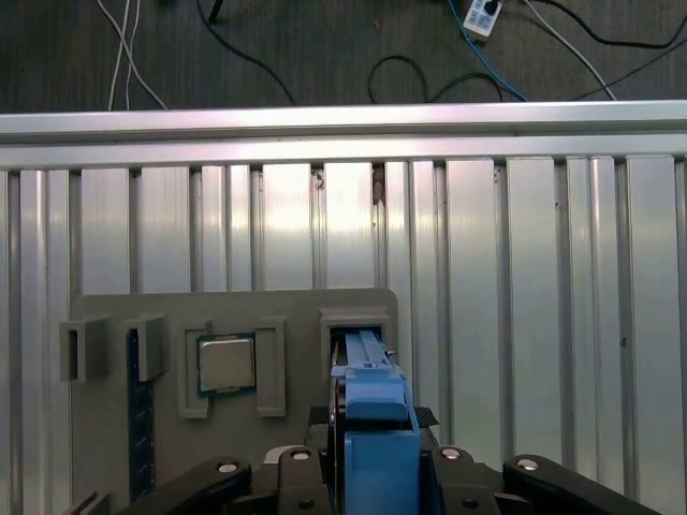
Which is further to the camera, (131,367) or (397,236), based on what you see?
(397,236)

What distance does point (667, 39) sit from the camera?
114.0cm

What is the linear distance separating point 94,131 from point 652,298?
382mm

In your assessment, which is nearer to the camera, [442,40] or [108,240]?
[108,240]

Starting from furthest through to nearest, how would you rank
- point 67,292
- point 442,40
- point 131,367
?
point 442,40 > point 67,292 > point 131,367

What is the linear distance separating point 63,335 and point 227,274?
9.9cm

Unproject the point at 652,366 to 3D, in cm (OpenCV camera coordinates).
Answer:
(20.4, 6.8, 27.6)

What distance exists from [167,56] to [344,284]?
3.709ft

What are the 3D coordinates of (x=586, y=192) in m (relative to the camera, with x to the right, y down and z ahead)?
(0.162, -0.046, 0.278)

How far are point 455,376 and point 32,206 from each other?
0.299m

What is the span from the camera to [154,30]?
1136 millimetres

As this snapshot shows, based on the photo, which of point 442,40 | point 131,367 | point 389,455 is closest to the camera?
point 389,455

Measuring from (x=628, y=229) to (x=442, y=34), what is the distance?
1.038 m

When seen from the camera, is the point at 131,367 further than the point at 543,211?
No

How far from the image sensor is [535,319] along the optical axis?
27.6cm

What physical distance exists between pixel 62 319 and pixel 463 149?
0.935 ft

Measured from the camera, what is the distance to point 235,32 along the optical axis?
113.3 cm

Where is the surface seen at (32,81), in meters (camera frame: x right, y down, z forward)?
(-0.833, -0.491, 1.139)

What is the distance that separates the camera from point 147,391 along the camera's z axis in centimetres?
26.0

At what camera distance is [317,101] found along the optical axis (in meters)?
1.130

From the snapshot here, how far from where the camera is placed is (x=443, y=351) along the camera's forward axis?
277 mm

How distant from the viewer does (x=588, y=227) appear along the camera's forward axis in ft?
0.912

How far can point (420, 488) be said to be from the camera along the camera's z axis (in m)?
0.118
